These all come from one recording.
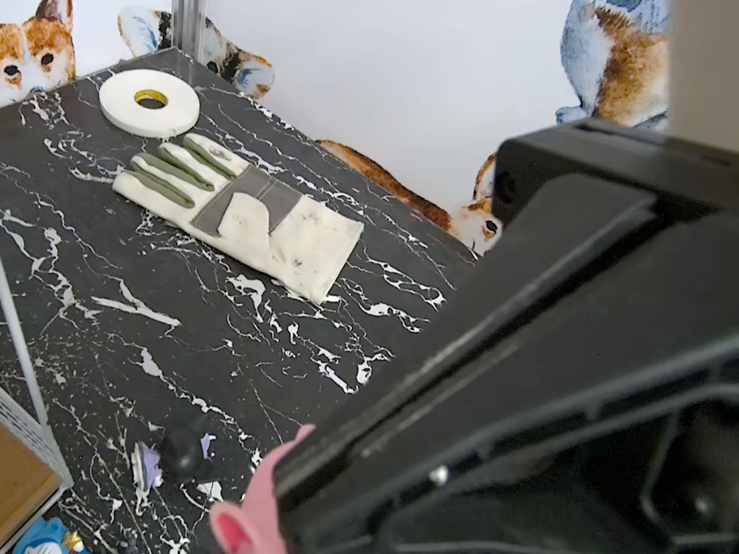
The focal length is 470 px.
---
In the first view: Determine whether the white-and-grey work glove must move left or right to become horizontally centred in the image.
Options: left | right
right
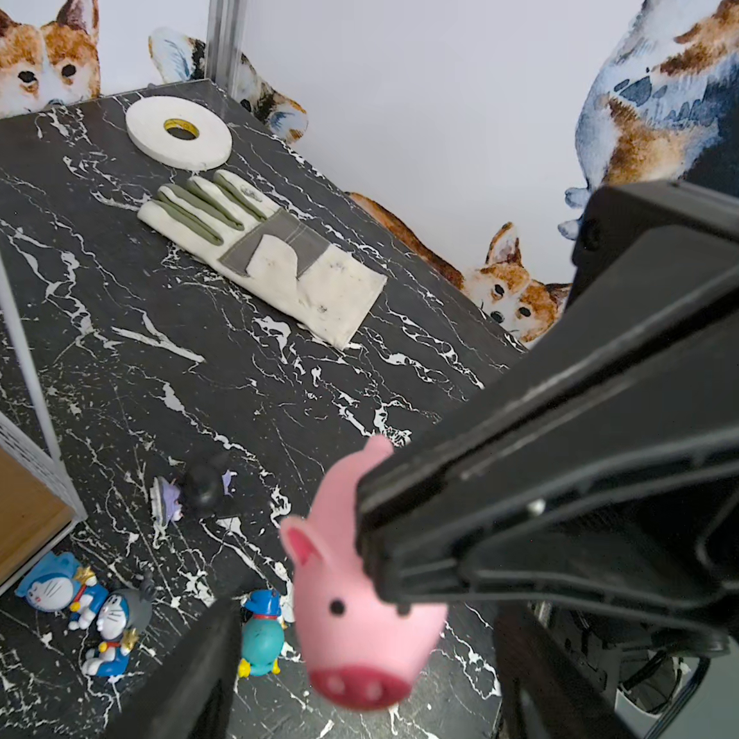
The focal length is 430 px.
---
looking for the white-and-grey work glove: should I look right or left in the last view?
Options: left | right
left
